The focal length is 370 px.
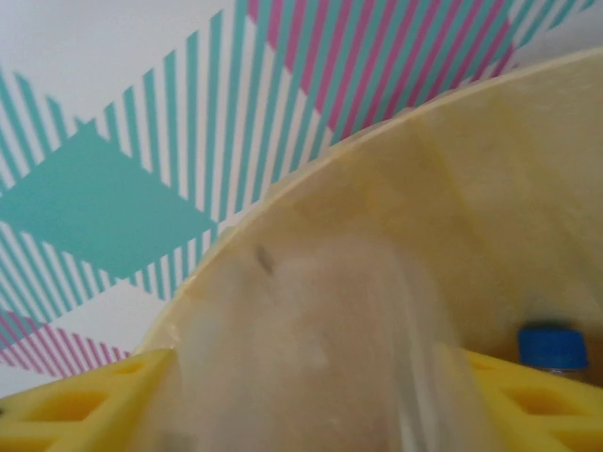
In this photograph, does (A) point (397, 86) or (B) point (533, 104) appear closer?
(B) point (533, 104)

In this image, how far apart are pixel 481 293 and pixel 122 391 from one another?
16.7 cm

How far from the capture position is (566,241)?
143mm

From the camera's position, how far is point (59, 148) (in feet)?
0.57

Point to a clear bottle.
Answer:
(312,320)

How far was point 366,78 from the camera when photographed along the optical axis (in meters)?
0.17

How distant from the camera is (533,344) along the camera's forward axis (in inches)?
7.62

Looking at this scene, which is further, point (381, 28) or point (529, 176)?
point (381, 28)

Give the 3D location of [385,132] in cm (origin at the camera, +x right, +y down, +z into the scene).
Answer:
(2.8, -3.0, 11.6)

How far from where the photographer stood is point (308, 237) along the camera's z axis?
5.60 inches

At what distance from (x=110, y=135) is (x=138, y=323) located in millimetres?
179

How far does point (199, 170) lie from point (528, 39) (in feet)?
0.54

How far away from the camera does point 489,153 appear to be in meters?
0.12

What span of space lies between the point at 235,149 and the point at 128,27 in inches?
2.66

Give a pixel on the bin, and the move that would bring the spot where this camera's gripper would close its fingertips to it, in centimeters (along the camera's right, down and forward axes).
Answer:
[490,189], offset (6.6, -4.8, 3.6)

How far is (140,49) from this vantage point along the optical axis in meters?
0.14

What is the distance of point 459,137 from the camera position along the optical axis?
11.5cm

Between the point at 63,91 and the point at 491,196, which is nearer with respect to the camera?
the point at 491,196

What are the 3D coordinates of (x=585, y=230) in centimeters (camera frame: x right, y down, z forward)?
(10.6, 0.1, 13.5)
